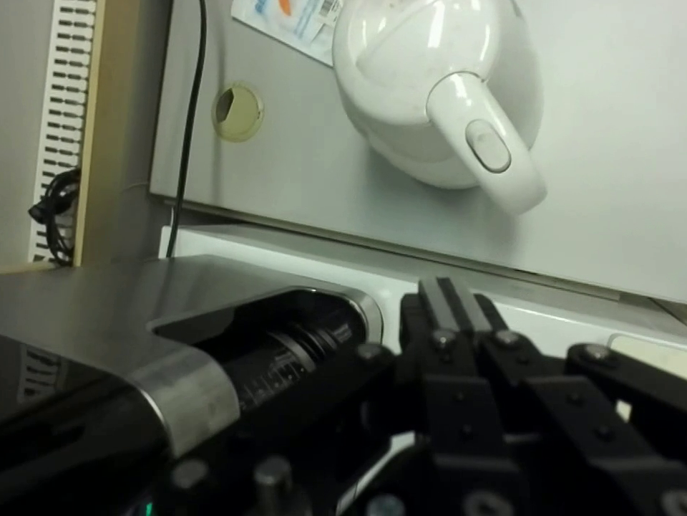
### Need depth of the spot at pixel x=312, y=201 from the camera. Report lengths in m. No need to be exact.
0.62 m

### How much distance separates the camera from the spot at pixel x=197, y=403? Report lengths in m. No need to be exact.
0.20 m

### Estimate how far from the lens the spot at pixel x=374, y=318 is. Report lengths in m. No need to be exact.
0.40 m

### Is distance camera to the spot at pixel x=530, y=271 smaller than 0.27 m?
no

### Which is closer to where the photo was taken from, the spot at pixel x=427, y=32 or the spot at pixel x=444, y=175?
the spot at pixel x=427, y=32

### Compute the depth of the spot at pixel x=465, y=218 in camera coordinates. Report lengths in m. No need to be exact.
0.56 m

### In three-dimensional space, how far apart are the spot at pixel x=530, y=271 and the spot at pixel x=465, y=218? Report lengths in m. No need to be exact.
0.09 m

